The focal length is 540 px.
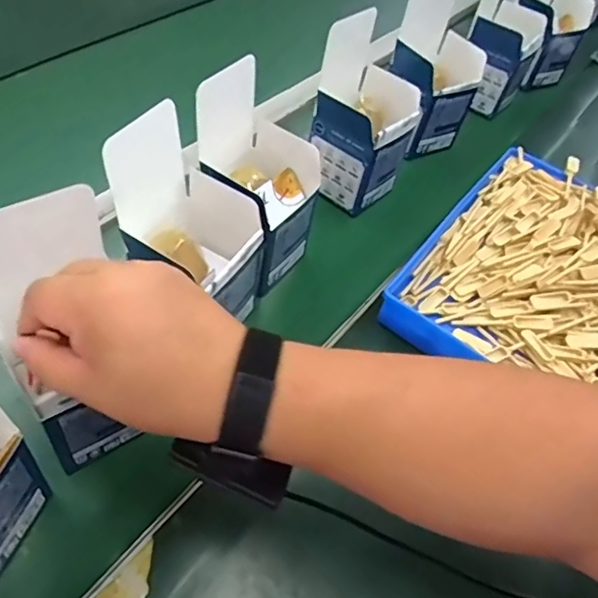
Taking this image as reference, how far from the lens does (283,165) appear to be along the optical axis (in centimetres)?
50.9

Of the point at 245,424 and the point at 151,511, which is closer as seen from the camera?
the point at 245,424

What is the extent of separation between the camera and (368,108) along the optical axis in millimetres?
571

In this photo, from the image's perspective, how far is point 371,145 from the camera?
0.538 metres

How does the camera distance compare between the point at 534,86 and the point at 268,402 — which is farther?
the point at 534,86

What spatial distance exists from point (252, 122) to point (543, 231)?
318mm

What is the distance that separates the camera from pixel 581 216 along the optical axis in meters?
0.579

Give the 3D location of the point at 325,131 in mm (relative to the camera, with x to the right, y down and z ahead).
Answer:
(28, -177, 567)

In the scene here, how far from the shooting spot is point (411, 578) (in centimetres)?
37.7

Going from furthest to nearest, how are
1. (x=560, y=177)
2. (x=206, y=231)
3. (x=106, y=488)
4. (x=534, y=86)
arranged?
(x=534, y=86), (x=560, y=177), (x=206, y=231), (x=106, y=488)

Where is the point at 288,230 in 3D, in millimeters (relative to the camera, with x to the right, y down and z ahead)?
(-10, -62, 479)

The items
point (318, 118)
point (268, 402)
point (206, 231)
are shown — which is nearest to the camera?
point (268, 402)

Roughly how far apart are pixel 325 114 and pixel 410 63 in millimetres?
152

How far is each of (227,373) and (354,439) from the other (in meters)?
0.073

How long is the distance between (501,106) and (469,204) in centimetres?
29.1

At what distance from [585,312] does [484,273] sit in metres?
0.096

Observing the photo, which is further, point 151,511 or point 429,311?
point 429,311

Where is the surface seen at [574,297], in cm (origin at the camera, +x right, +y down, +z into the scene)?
(26.2, -0.2, 52.8)

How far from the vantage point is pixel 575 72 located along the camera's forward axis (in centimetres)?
90.2

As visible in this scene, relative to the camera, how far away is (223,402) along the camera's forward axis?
0.890 feet

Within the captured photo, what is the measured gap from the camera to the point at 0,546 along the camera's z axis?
332 millimetres

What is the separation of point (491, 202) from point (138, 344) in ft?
1.481

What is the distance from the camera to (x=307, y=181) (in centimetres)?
50.3
